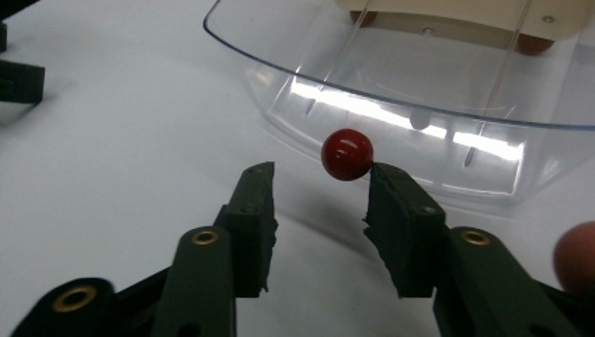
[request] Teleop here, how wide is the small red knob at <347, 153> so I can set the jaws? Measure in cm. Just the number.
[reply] 1.7
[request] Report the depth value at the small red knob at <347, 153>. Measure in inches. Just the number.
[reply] 3.9
